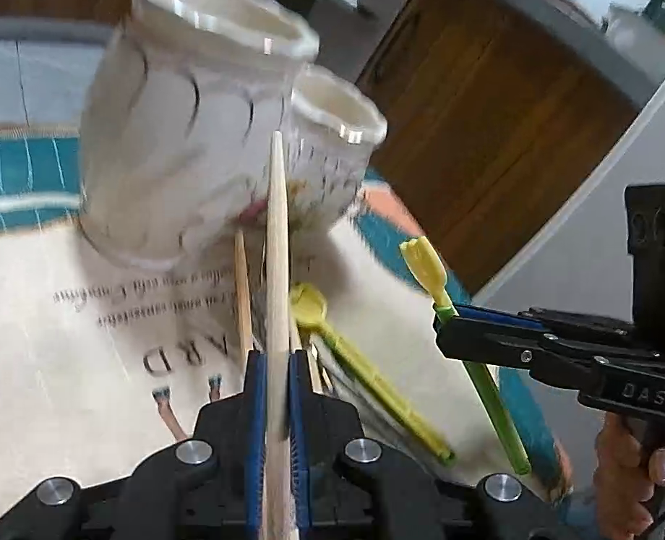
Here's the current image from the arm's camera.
Please give distance of the spot at pixel (468, 239) from the spot at pixel (60, 108). Measure in mm. Digits only.
=> 1118
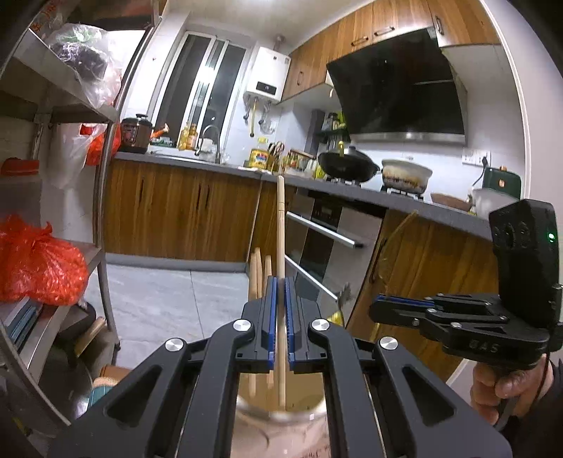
Please give distance of the spot at pixel (246, 176) from the spot at pixel (320, 290). Measure in mm. Digits only.
=> 992
